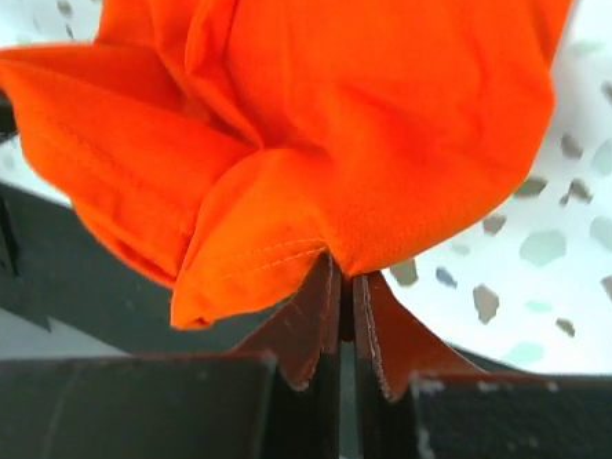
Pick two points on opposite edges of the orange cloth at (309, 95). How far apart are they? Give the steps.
Physical span ≈ 18.3 cm
Opposite edges: (8, 95), (552, 95)
Span in the image = 552 − 8 = 544 px
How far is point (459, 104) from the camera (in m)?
0.20
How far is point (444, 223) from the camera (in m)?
0.17
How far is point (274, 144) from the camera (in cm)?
22.8
